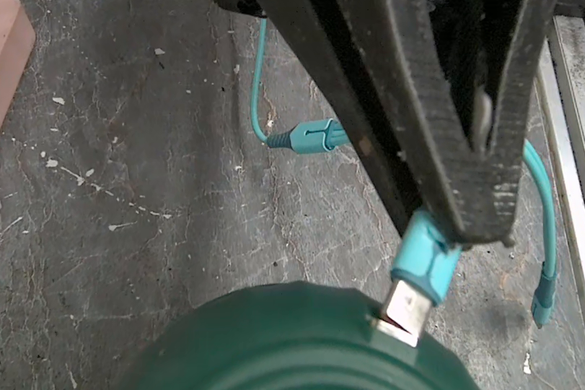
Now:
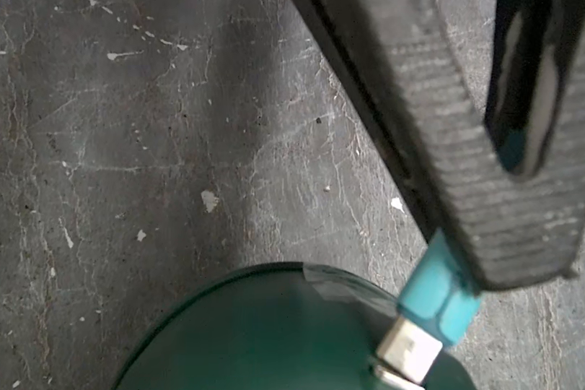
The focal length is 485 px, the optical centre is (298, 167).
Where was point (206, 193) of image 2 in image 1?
hidden
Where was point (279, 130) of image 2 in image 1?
[245, 274]
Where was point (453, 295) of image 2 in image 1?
moved
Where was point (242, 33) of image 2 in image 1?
[213, 202]
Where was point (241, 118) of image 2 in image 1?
[214, 267]
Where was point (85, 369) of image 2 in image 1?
out of view
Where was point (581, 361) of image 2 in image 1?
out of view
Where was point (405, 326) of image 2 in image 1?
moved
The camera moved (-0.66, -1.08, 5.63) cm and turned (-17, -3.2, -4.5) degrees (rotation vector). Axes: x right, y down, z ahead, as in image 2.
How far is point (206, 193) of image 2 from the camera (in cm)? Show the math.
Match in image 1: hidden, so can't triangulate
Depth by eye ≈ 18.1 cm
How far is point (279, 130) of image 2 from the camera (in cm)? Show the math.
Match in image 1: (245, 274)
Lens distortion: small, but non-square pixels can throw off triangulation
Depth by eye ≈ 18.6 cm
